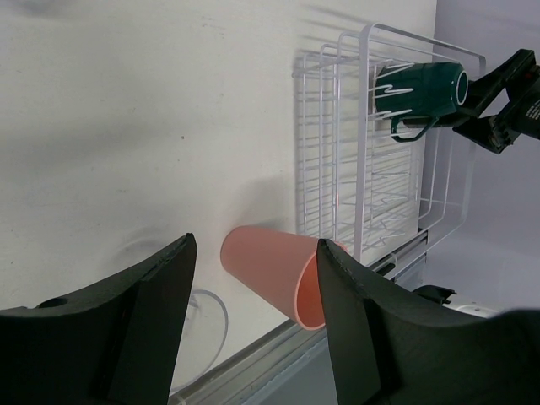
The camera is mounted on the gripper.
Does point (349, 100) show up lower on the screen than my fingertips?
no

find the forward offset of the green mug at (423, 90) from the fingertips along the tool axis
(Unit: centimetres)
34

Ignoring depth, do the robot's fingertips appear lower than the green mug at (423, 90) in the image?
yes

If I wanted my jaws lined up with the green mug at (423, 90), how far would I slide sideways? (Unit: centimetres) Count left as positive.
-22

